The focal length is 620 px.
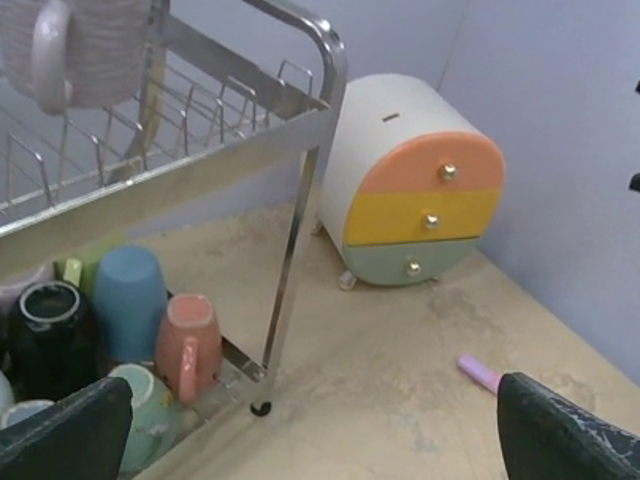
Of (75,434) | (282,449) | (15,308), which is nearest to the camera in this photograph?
(75,434)

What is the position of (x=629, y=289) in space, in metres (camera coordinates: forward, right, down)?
(0.863, 0.446, 0.070)

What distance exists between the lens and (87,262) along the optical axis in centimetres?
61.2

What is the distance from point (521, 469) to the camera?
12.4cm

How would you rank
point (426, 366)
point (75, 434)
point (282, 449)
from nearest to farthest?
1. point (75, 434)
2. point (282, 449)
3. point (426, 366)

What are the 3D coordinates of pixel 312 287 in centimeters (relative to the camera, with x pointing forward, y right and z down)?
(85.6, -0.9, 6.7)

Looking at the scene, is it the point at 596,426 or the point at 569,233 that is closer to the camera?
the point at 596,426

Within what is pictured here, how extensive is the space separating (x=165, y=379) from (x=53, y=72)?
1.058 ft

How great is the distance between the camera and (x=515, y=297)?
939 millimetres

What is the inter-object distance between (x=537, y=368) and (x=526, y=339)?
0.178 feet

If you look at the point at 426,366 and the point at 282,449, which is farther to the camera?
the point at 426,366

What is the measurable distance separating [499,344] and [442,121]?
12.59 inches

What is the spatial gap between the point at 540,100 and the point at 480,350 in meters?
0.390

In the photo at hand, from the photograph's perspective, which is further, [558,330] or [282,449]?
[558,330]

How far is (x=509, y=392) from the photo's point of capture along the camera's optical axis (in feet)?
0.441

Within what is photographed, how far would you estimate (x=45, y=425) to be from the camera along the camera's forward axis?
4.26 inches

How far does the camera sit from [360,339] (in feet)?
2.614

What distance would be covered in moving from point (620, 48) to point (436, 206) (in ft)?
1.076

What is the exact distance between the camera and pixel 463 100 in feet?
3.418

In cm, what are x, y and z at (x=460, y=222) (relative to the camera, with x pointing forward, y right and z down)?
(82.8, 18.9, -2.3)

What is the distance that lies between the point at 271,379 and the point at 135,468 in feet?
0.553

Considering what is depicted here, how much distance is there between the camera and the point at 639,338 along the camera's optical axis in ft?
2.827

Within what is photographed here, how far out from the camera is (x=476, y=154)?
0.766 metres
